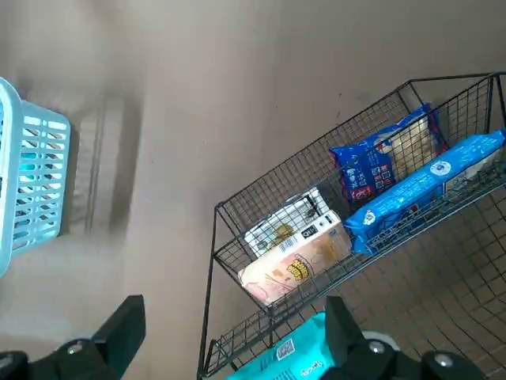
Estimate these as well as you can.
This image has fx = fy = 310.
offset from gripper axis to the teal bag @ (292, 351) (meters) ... 0.038 to the right, then 0.075 down
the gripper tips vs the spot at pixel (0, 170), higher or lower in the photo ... lower
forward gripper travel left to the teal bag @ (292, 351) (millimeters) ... 66
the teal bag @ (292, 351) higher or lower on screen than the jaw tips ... lower
